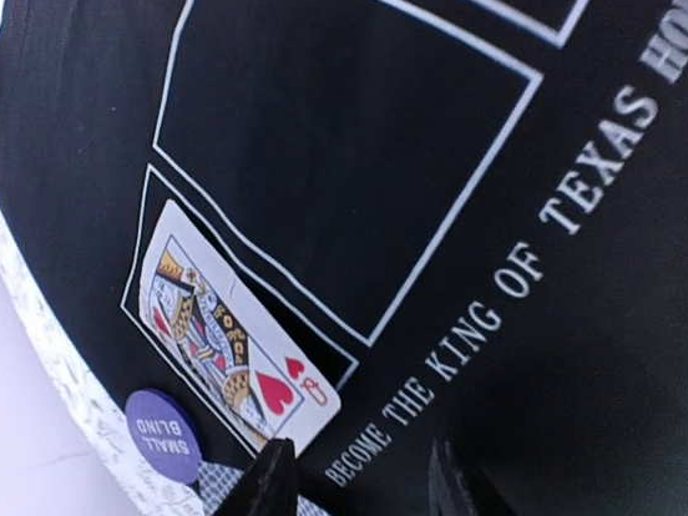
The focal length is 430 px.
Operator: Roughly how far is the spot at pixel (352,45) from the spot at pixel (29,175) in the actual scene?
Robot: Around 0.215 m, point to point.
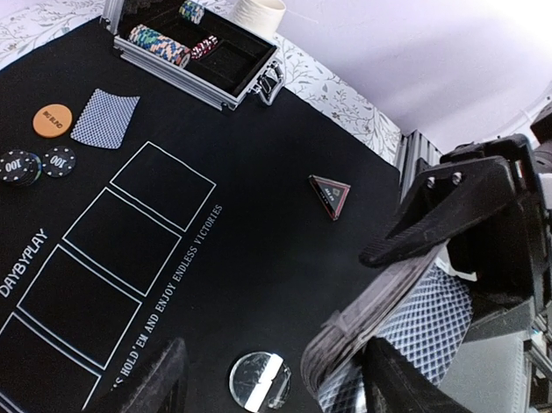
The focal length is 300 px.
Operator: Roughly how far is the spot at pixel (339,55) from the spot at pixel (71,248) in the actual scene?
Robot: Around 0.651 m, point to point.
